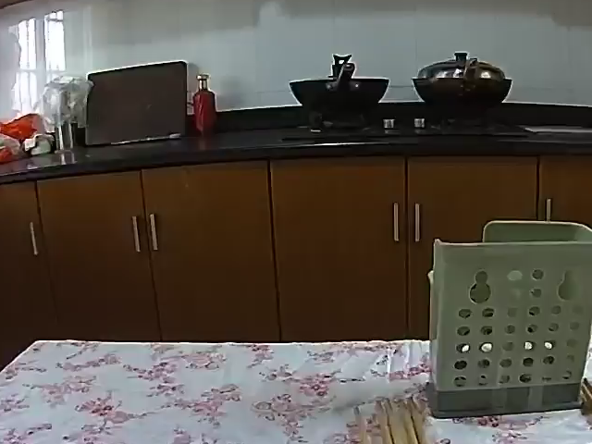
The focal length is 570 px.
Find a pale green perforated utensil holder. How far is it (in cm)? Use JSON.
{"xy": [515, 316], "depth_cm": 40.0}
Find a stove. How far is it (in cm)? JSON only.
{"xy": [403, 125], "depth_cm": 165.3}
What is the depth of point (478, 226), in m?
1.526
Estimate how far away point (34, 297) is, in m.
1.652
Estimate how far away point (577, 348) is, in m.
0.411
